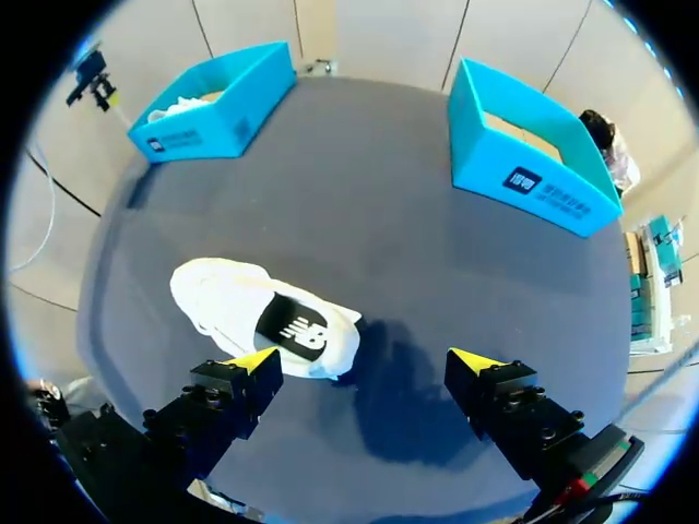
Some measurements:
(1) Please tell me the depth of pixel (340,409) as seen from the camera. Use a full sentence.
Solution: In camera coordinates, pixel (340,409) has a depth of 26.4cm.
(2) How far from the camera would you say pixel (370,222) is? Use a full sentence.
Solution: Relative to the camera, pixel (370,222) sits at a depth of 33.7cm.
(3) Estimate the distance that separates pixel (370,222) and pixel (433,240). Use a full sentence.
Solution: Pixel (433,240) lies at a distance from pixel (370,222) of about 9.7cm.
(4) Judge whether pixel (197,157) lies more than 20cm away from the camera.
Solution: yes
